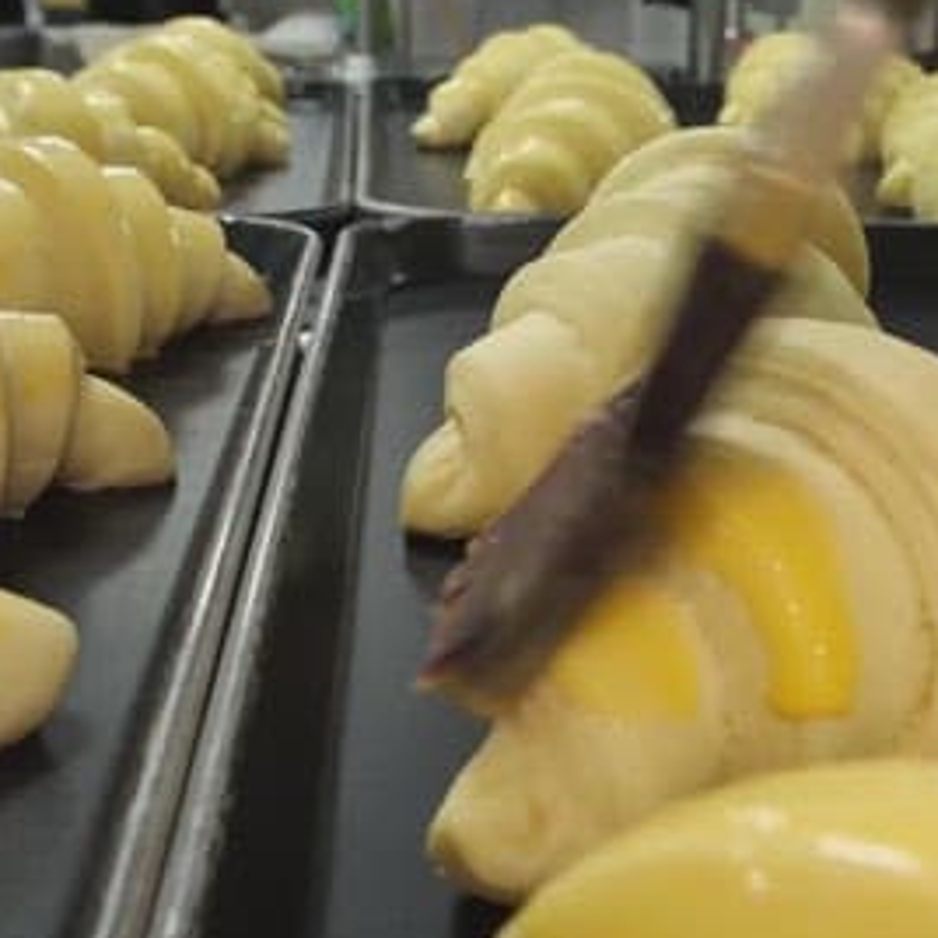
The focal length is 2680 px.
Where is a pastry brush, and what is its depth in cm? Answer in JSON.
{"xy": [656, 407], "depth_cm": 42.3}
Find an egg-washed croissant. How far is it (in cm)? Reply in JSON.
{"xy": [810, 607], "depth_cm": 44.2}
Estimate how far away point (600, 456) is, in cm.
43.5
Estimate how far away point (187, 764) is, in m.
0.47
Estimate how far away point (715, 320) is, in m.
0.41
